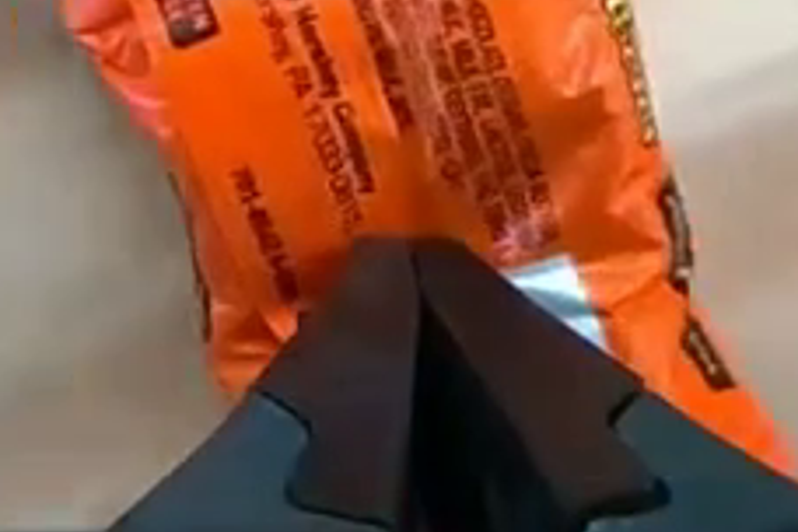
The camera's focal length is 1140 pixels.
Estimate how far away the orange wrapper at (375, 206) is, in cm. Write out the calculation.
Real size ≈ 4.3 cm
Opposite edges: (198, 261), (656, 119)
Size in pixels = √((656 − 198)² + (261 − 119)²) = 480 px
Depth = focal length × real size ÷ size in pixels = 1140 × 4.3 ÷ 480 = 10.2 cm
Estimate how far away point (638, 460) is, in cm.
6.5
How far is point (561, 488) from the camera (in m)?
0.06
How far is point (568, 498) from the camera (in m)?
0.06
